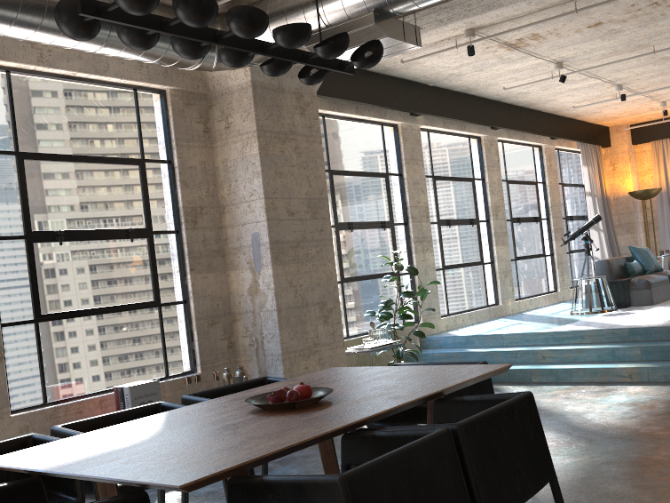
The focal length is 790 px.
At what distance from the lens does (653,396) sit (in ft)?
22.1

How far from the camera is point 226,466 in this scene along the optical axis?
2.67 metres

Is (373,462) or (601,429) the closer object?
(373,462)

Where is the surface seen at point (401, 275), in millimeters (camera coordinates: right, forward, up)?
(829, 9772, -305)

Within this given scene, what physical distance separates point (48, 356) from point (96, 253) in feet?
2.99

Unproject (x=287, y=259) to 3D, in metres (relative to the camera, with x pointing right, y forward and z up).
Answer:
(-0.44, 7.17, -0.07)

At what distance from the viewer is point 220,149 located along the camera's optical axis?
24.1 feet

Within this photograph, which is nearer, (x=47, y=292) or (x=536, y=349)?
(x=47, y=292)

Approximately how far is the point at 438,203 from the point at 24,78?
5.99 metres

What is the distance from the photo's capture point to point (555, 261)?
13.5 metres

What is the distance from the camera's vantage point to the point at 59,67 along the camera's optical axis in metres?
6.13

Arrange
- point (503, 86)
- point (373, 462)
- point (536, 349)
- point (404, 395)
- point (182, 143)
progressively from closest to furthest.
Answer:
point (373, 462) < point (404, 395) < point (182, 143) < point (536, 349) < point (503, 86)

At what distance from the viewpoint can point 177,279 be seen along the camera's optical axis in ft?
22.9

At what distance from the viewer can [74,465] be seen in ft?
9.78

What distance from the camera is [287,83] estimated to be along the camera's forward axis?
7423mm

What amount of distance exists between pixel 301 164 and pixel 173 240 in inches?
55.3

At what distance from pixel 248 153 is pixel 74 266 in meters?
1.85

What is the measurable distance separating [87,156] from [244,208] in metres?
1.46

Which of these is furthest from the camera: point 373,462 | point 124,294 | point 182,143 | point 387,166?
point 387,166

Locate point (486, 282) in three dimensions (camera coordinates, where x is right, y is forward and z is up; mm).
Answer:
(2231, 11511, -451)

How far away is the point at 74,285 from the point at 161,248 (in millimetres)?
917

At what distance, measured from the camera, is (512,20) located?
7.83 metres
